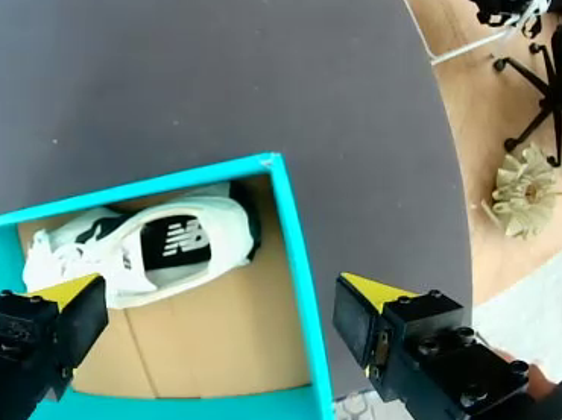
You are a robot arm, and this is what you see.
<question>Is the point at (303, 352) less than 70 centimetres out from the lens? Write 1 for yes and 0 for no.</question>
<answer>1</answer>
<question>Give the depth of the point at (292, 79) relative to the camera. Use a full sentence.</question>
<answer>The distance between the lens and the point at (292, 79) is 34.4 centimetres.</answer>
<question>Roughly how far is the point at (354, 76) from the point at (385, 5) in the actual scene? Use a full sentence.</question>
<answer>Between the point at (354, 76) and the point at (385, 5), the distance is 11.7 centimetres.</answer>
<question>How far is it from the point at (257, 299) over to the point at (78, 257)? Use a full sentence.</question>
<answer>The direct distance between the point at (257, 299) and the point at (78, 257) works out to 20.2 centimetres.</answer>
<question>how far the point at (303, 352) from the point at (93, 140)
Use a full sentence.</question>
<answer>The distance from the point at (303, 352) to the point at (93, 140) is 37.1 centimetres.</answer>
<question>what is distance of the point at (354, 76) to the camera
Use a full sentence.</question>
<answer>The point at (354, 76) sits 34.8 centimetres from the camera.</answer>
<question>Which is nearest the camera out of the point at (78, 257) and the point at (385, 5)? Use a full sentence.</question>
<answer>From the camera's viewpoint, the closer of the point at (78, 257) and the point at (385, 5) is the point at (78, 257).</answer>
